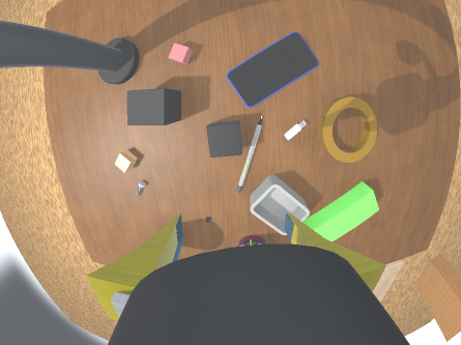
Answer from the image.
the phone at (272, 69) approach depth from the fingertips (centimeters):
18.8
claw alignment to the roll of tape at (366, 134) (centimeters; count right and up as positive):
(+24.5, +5.4)
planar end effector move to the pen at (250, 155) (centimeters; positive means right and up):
(+4.0, +0.8)
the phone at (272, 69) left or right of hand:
right
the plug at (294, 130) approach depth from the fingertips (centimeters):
18.8
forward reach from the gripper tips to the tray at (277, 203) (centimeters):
20.7
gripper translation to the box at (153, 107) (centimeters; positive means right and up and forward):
(-10.2, +8.7, +15.0)
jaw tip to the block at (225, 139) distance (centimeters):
17.1
